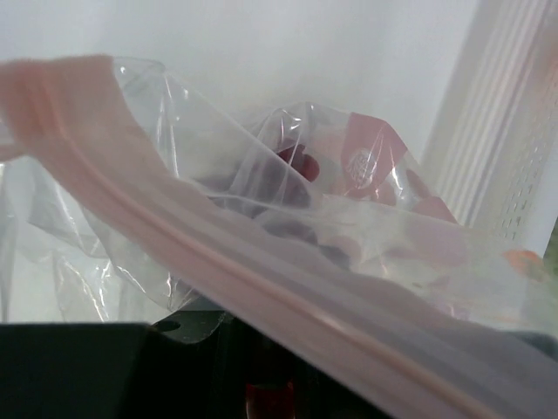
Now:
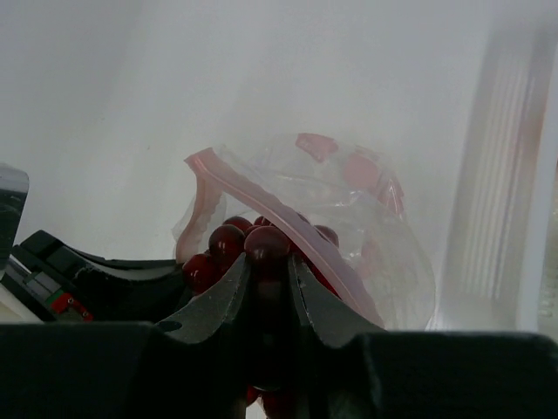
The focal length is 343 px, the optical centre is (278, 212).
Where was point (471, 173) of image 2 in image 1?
[460, 94]
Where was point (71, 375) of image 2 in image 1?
on the gripper
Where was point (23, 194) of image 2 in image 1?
moved
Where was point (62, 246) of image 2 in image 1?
moved
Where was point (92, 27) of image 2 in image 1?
out of view
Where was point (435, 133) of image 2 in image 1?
[424, 31]
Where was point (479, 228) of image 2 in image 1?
[456, 168]
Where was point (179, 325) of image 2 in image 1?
on the gripper
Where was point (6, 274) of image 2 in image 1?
moved
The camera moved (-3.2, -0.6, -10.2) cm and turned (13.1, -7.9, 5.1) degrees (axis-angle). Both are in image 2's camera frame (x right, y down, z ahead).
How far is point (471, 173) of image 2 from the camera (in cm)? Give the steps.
Same point in image 1: (460, 94)
Lens distortion: small
With the camera's turn undone = (460, 94) rotated by (-13.1, 7.9, -5.1) degrees = (504, 153)
Shift in x = 504 - 471 = 33 px
Pixels from centre = 504 - 278 = 226 px
Depth = (focal length * move right - pixels from centre * move ahead) / shift = (343 * (-3.2) - 226 * (-10.2)) / 33 = (-1097.6 - (-2305.2)) / 33 = 1207.6 / 33 = 36.6 cm
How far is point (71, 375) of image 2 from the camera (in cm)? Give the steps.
Same point in image 1: it moves with the camera, so can't triangulate
Estimated depth ~ 3.1 cm
